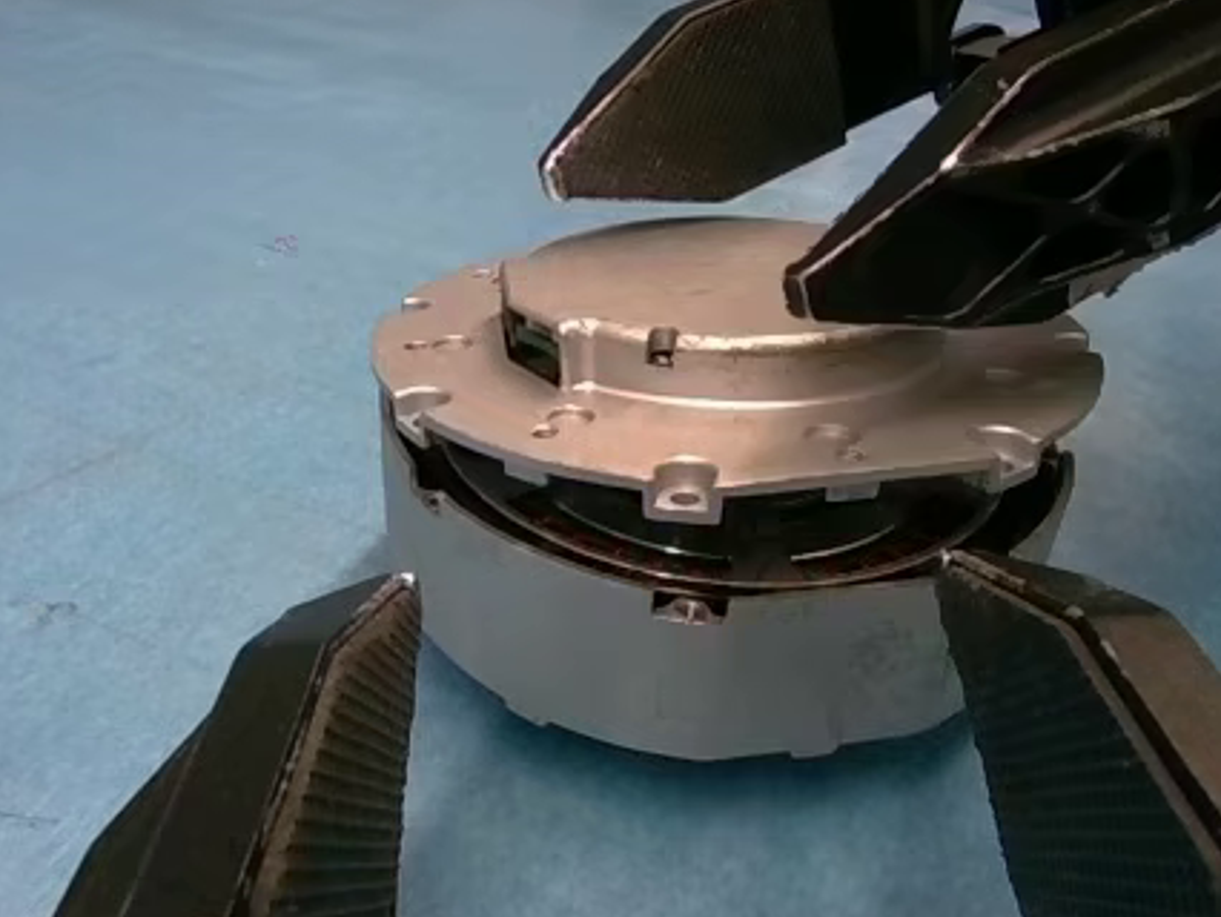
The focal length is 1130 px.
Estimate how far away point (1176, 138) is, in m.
0.103
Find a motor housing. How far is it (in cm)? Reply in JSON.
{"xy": [735, 611], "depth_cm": 12.2}
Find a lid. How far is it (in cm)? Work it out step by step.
Pixel: (746, 371)
Opposite edges: (376, 369), (1099, 369)
Span in the image = 1099 - 376 = 723 px
Actual span ≈ 9.2 cm
Distance = focal length · actual span / span in the image = 1130 · 9.2 / 723 = 14.4 cm
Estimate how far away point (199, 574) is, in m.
0.170
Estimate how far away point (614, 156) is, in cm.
15.8
